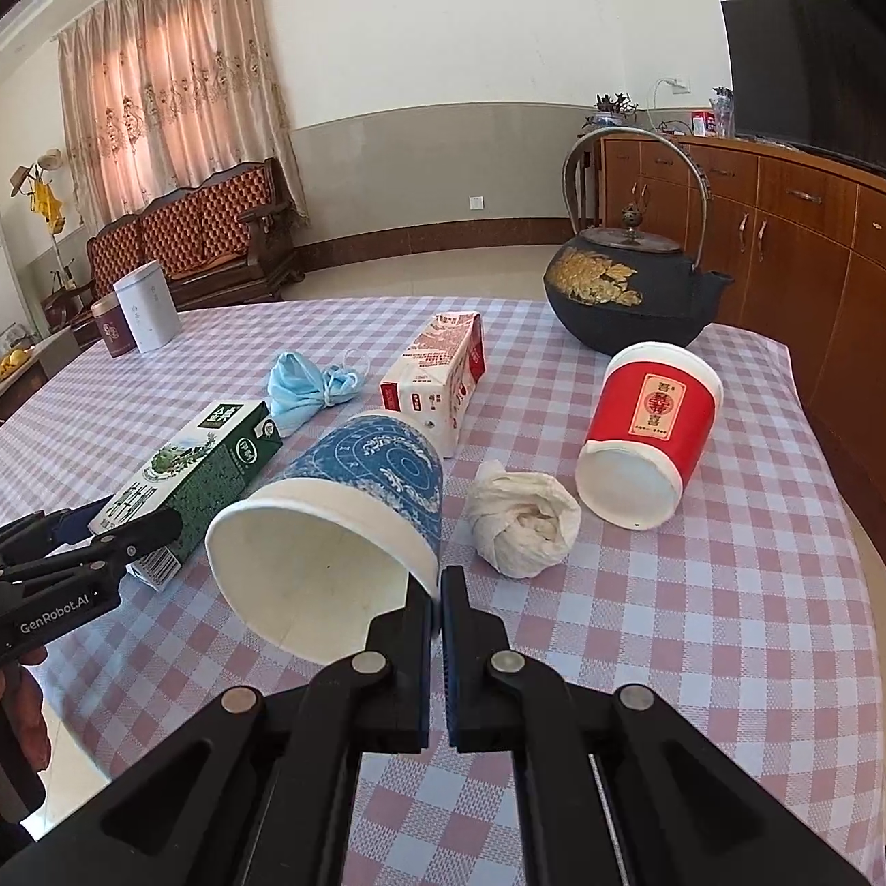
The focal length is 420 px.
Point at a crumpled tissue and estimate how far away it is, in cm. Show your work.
Location: (525, 522)
Endpoints: (466, 509), (576, 537)
Size in pixels = sqrt((576 - 466)**2 + (537 - 509)**2) = 114 px
True size ~ 5.0 cm
Depth = focal length * true size / size in pixels = 420 * 5.0 / 114 = 18.4 cm
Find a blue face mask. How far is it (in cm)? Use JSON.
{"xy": [307, 389], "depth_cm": 29.5}
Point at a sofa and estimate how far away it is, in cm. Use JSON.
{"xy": [202, 225], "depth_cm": 197.4}
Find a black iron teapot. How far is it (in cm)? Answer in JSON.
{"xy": [624, 294], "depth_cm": 25.4}
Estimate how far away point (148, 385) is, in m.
0.416
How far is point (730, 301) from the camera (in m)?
1.019
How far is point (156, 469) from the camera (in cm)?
20.4
